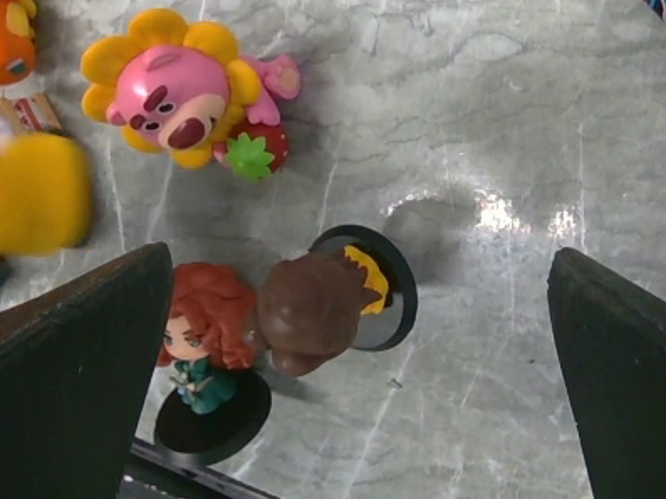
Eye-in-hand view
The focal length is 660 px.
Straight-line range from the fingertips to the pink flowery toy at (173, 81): 8.9cm.
